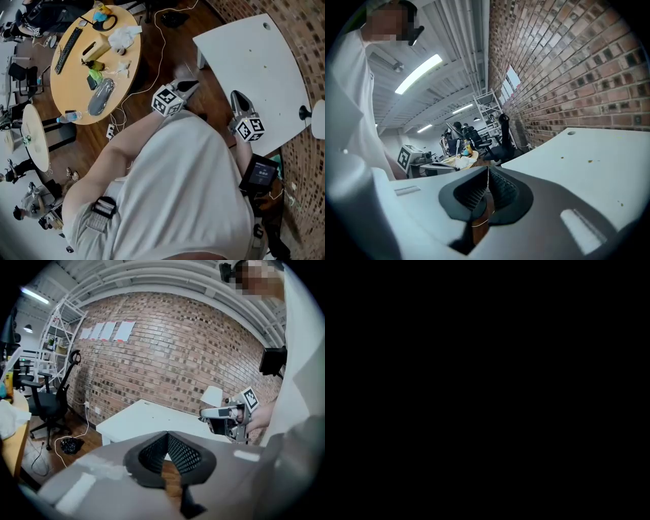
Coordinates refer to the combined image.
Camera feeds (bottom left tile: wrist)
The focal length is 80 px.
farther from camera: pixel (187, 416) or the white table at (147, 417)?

pixel (187, 416)

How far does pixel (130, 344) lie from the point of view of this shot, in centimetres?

about 78.9 centimetres

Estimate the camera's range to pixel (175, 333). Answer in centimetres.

about 76.0 centimetres

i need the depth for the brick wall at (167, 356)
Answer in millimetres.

about 794 millimetres

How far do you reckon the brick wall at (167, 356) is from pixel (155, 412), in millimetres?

about 599 millimetres

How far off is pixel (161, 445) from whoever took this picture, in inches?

about 3.6 inches

